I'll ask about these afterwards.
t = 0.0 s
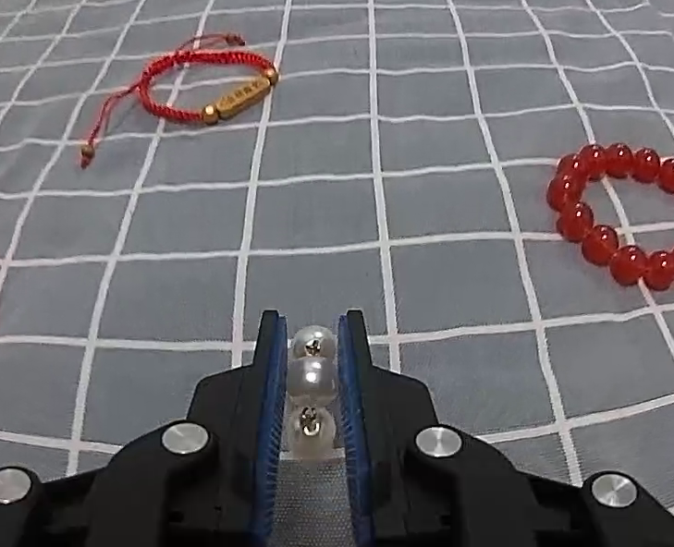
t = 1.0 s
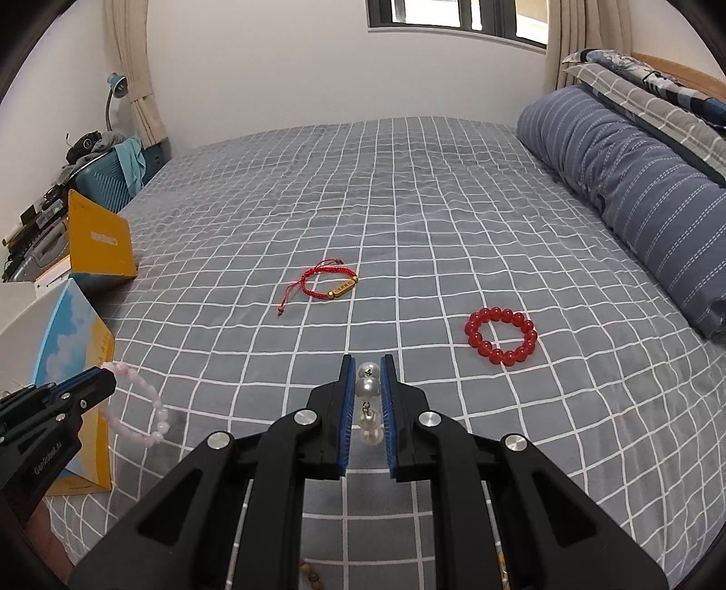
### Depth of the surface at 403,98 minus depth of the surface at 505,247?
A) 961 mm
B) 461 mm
B

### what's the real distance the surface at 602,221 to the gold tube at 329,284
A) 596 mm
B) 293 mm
A

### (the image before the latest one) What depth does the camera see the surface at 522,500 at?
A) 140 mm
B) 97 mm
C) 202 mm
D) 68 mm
D

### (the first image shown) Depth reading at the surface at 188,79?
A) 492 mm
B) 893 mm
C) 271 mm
C

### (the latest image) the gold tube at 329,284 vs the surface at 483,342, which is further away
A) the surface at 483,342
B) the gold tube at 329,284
B

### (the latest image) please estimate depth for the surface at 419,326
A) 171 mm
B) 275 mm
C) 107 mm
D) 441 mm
B

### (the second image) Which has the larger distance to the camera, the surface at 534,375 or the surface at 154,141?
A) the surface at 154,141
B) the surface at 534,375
A

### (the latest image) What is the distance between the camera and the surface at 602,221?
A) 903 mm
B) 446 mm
B

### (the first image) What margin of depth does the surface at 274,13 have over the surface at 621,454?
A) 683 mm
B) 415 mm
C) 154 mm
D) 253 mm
C

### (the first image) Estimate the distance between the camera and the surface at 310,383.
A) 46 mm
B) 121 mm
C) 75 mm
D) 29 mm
B

